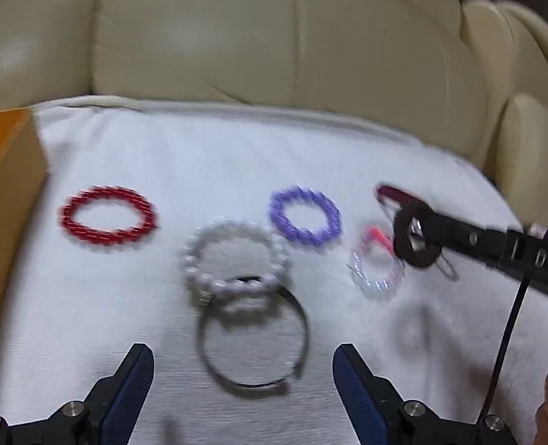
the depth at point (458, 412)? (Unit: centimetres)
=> Point (458, 412) sits about 15.3 centimetres away.
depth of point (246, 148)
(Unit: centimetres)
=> It's 27.5 centimetres away.
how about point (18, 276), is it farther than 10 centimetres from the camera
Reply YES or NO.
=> YES
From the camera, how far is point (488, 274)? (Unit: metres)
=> Looks like 0.261 metres.
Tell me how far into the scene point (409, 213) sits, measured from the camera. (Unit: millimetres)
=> Approximately 169 millimetres.
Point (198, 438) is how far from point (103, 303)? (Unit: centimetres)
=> Straight line: 9.0 centimetres.
